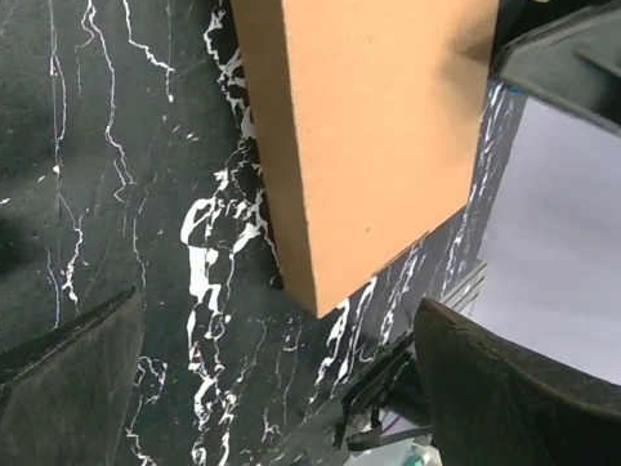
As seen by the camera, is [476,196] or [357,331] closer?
[357,331]

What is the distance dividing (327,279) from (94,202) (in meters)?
0.127

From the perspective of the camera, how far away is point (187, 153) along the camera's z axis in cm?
19.2

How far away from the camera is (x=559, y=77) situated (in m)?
0.238

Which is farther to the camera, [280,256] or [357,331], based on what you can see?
[357,331]

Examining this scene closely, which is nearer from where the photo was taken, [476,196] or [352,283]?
[352,283]

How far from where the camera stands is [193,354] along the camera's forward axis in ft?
0.791

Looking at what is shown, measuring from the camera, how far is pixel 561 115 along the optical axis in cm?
63.6

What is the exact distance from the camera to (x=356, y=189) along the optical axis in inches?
9.32

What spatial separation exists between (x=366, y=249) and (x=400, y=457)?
0.633 m

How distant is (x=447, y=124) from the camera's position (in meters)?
0.270

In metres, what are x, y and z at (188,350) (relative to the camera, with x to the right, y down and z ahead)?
(-0.058, 0.056, 0.236)

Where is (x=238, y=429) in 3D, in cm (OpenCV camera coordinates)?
(-4.4, 12.1, 30.7)

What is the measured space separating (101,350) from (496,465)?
0.085 metres

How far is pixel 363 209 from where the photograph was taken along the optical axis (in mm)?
249

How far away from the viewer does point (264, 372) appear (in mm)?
308

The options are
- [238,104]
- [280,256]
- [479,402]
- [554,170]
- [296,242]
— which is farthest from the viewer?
[554,170]

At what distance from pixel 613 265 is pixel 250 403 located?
55.1cm

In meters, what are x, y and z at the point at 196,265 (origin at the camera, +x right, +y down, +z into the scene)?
(-0.050, 0.014, 0.220)

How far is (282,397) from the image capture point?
0.344 metres

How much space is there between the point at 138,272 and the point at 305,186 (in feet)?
0.245

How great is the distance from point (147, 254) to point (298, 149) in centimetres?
7.1

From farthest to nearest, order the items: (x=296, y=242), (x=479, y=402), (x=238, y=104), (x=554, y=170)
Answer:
(x=554, y=170), (x=296, y=242), (x=238, y=104), (x=479, y=402)
